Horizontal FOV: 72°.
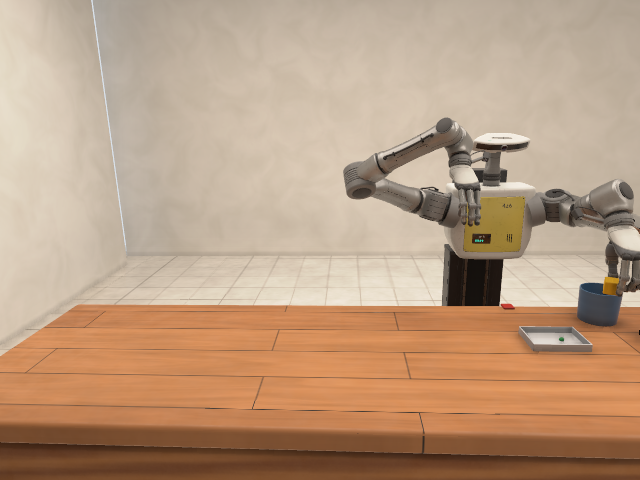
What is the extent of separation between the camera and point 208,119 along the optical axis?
186.35 inches

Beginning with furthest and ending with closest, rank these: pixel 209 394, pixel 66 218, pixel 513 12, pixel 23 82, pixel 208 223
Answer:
pixel 208 223
pixel 513 12
pixel 66 218
pixel 23 82
pixel 209 394

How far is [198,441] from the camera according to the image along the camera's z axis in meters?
0.846

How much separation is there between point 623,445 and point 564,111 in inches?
177.52

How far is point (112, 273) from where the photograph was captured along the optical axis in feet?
14.956

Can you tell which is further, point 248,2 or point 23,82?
point 248,2

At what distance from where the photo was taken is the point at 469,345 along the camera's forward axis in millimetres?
1126

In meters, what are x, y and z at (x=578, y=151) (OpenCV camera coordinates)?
(2.688, -0.920, 4.586)

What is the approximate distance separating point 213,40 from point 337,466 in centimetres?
457.3

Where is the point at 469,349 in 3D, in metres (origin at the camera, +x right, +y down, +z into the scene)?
(0.375, 0.275, 1.106)

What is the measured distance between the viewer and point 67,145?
3.837 metres

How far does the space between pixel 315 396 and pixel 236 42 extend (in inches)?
172.31

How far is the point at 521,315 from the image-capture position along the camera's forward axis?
129.3 centimetres

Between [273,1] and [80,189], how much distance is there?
8.549 feet

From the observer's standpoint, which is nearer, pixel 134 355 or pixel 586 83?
pixel 134 355

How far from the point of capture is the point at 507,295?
148.75 inches

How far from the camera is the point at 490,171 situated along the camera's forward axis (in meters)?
1.675

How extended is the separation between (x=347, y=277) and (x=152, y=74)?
116.26 inches

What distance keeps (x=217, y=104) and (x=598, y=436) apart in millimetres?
4572

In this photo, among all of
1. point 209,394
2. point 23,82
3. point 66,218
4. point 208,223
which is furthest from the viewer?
point 208,223

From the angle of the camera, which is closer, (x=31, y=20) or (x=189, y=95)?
(x=31, y=20)

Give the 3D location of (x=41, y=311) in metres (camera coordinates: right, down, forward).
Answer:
(-2.212, 0.568, 3.502)

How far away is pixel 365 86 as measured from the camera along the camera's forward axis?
4.552 m
